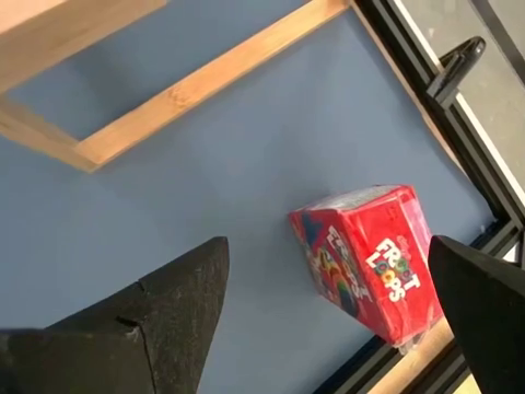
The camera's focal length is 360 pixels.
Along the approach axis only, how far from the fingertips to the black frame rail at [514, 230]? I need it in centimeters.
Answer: 20.1 cm.
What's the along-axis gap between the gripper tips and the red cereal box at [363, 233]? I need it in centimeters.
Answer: 6.4 cm.
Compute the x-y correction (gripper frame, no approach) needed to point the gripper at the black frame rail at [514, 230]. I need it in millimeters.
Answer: 185 mm to the right; 90 mm down.
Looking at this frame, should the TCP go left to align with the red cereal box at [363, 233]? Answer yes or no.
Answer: No.
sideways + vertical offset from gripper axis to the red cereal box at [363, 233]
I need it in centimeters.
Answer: 1.9 cm to the right; 2.4 cm down.
